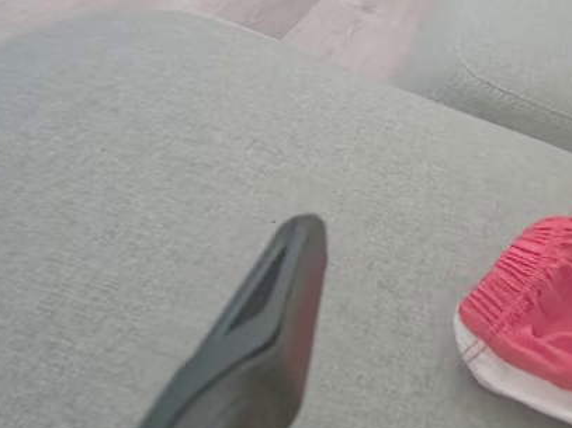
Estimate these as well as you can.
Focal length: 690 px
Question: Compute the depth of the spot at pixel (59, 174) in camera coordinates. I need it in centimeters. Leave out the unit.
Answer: 31.9

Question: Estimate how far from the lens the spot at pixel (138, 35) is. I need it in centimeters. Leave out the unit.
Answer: 45.0

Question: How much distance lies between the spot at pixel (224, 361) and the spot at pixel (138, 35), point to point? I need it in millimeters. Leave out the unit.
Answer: 399

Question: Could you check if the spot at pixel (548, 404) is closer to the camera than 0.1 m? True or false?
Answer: false

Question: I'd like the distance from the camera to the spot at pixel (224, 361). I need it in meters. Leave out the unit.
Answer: 0.081

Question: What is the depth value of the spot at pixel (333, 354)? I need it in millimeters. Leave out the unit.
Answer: 256

